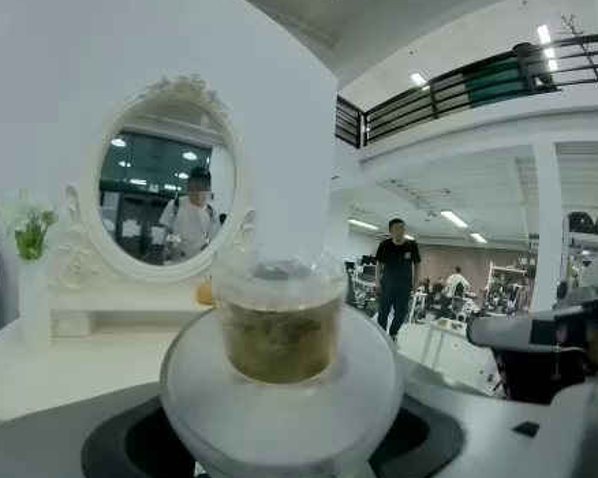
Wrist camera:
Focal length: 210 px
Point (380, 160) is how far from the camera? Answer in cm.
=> Point (380, 160) is at a depth of 292.4 centimeters.
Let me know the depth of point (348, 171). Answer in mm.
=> The camera is separated from point (348, 171) by 3130 millimeters.
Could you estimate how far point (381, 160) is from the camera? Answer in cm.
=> Measured from the camera, point (381, 160) is 290.7 centimeters away.
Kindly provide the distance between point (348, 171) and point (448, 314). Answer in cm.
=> The distance from point (348, 171) to point (448, 314) is 442.3 centimeters.
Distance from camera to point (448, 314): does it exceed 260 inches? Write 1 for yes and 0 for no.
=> 0
